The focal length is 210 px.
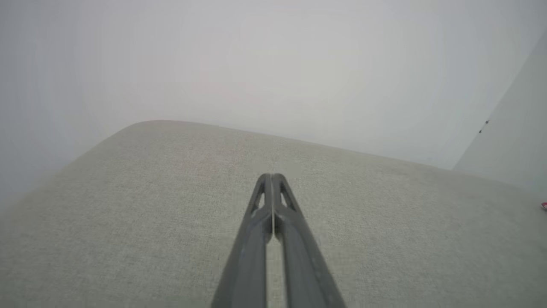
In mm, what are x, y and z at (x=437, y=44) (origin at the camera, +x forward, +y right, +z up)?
(535, 433, 266)

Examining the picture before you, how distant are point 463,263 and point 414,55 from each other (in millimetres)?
513

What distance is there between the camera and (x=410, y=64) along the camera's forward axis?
1.851ft

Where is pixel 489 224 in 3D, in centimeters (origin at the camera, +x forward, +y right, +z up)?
(31.4, 34.5, -12.5)

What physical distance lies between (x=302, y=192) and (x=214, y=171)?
139 mm

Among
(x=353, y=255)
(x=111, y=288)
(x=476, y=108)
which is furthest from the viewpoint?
(x=476, y=108)

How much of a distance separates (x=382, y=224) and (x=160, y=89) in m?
0.602

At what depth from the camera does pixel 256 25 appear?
0.508 metres

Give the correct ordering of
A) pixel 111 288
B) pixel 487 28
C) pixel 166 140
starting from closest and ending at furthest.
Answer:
pixel 111 288 → pixel 166 140 → pixel 487 28

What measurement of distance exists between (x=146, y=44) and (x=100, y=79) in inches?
6.66

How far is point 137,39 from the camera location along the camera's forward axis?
508mm

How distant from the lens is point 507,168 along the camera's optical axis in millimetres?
741

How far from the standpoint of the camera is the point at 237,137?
17.94 inches

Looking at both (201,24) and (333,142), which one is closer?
(201,24)

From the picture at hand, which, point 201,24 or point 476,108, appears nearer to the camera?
point 201,24

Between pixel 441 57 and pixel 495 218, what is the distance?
433 mm

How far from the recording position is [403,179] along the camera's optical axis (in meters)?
0.393

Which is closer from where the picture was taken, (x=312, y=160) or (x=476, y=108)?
(x=312, y=160)

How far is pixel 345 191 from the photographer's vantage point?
33.1 cm

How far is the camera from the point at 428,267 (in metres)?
0.236

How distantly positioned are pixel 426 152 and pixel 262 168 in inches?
25.89

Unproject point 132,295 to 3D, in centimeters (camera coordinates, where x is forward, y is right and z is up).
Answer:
(17.3, -12.0, -12.9)

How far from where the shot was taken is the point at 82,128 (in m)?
0.614
